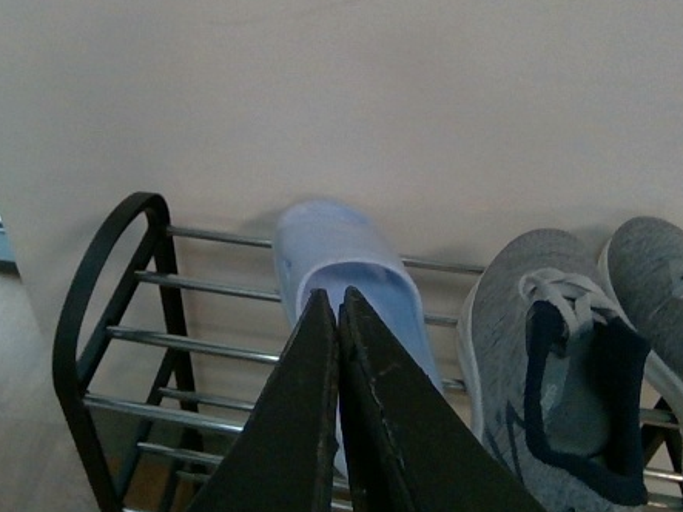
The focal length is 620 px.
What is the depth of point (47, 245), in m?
0.64
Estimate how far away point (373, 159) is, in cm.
52.0
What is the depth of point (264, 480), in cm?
6.1
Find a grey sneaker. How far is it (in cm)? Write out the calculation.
Position in the image: (552, 363)
Endpoints: (466, 380), (640, 380)
Span in pixels = 640 - 466 = 174 px
Actual span ≈ 9.8 cm
Depth = focal length × actual span / span in pixels = 620 × 9.8 / 174 = 34.9 cm
